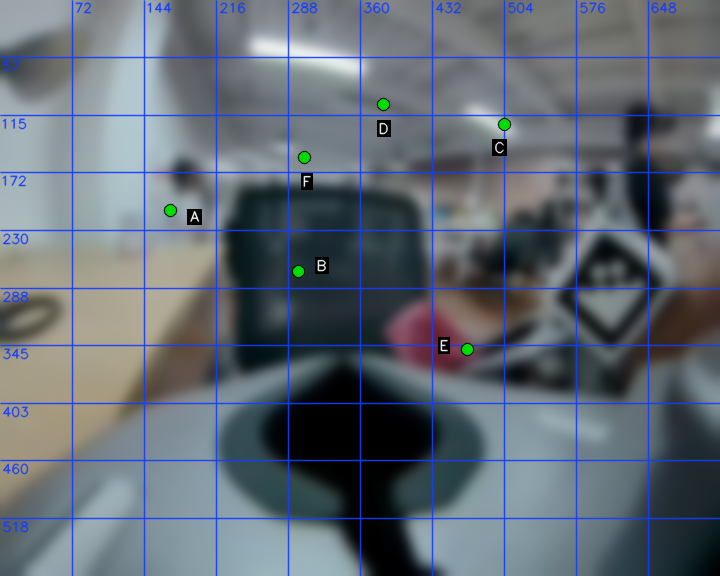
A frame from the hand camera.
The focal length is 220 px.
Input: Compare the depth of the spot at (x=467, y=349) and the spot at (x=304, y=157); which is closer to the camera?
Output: spot at (x=467, y=349)
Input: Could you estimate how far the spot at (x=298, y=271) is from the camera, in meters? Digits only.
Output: 0.47
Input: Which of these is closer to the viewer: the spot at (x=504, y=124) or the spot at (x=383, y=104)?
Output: spot at (x=504, y=124)
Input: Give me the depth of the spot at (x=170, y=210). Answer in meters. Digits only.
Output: 1.35
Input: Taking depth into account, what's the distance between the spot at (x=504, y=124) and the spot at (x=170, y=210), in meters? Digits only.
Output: 4.53
